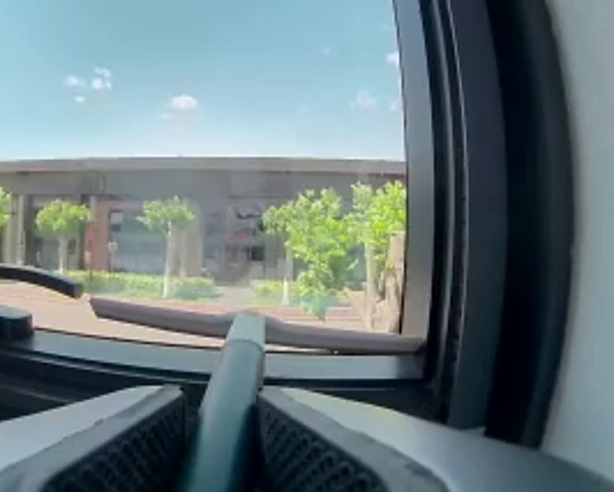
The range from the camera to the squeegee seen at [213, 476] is 88 mm.
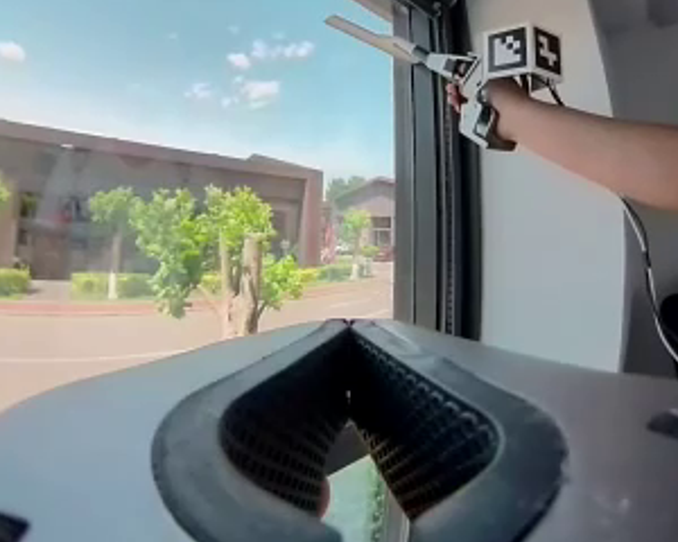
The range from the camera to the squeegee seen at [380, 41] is 493 mm.
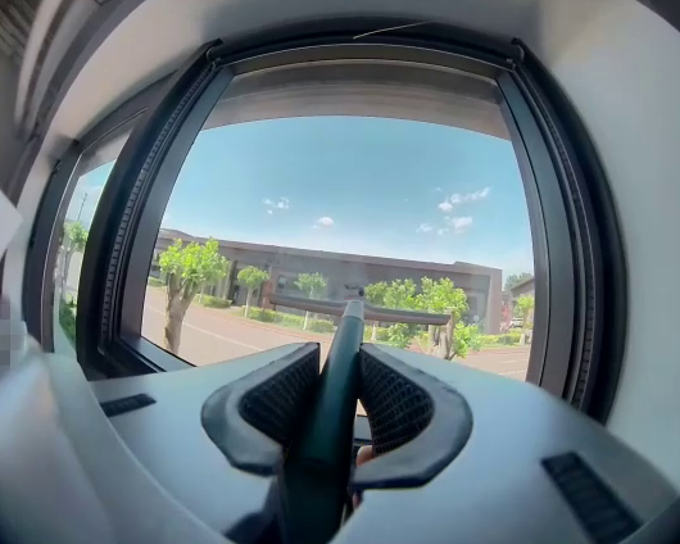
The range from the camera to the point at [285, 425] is 77 mm.
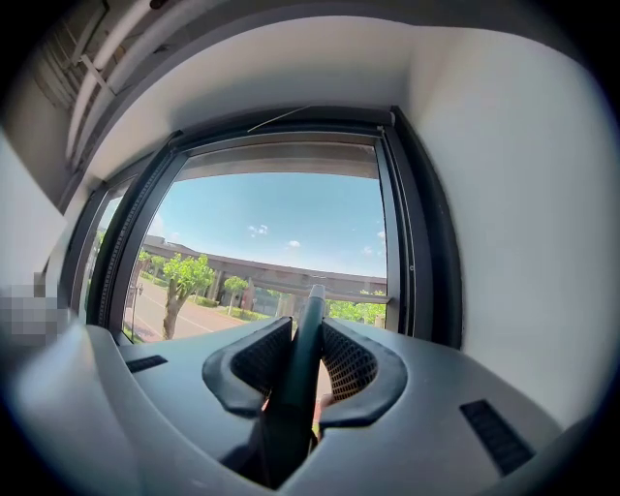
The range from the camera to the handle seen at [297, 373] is 70 mm.
